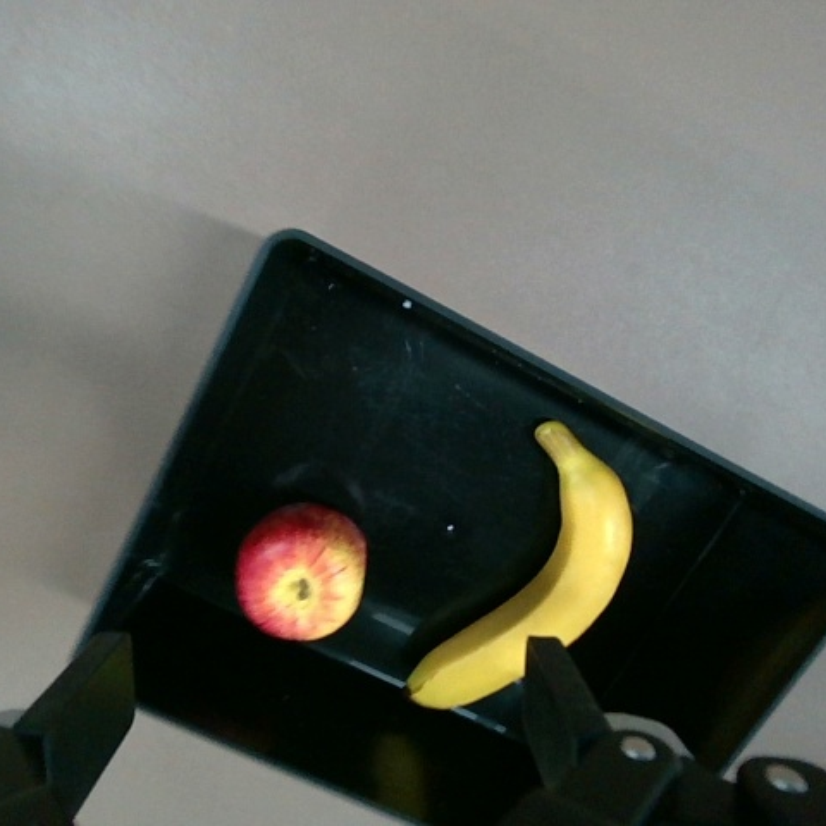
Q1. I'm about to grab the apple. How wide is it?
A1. roughly 6.8cm

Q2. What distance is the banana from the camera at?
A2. roughly 37.4cm

